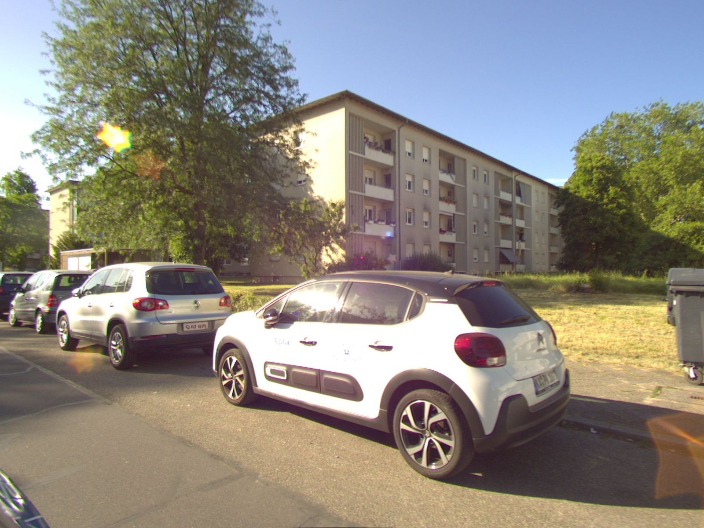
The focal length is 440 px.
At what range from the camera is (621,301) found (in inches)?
608

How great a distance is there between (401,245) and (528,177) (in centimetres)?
2950

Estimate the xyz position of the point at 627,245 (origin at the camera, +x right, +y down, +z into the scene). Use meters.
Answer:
(24.07, -1.54, 38.72)

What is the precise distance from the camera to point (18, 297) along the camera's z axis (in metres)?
11.9

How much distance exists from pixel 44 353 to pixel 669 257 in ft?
110

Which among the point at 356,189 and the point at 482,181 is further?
the point at 482,181

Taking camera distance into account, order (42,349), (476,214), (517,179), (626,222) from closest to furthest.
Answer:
(42,349) → (626,222) → (476,214) → (517,179)

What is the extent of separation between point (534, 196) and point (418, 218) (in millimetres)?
28980

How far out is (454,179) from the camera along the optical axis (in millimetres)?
42441

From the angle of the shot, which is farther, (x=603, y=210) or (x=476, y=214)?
(x=476, y=214)

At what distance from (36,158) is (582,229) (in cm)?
4077

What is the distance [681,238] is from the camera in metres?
29.3

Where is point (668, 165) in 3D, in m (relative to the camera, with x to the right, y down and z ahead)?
(36.63, -11.09, 51.40)

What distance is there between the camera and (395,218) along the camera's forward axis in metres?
34.6

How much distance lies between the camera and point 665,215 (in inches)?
2105

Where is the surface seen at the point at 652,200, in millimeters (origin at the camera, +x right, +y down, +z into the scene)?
(37527, -7645, 55318)

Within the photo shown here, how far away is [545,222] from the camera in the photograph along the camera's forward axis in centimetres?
6178

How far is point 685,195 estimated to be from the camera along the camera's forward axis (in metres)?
50.5

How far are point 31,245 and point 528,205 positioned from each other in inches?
2364

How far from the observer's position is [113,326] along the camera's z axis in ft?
22.7

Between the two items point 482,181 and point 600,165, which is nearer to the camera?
point 600,165

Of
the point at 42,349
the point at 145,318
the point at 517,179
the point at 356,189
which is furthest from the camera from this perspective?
the point at 517,179

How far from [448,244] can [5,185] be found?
2917 inches
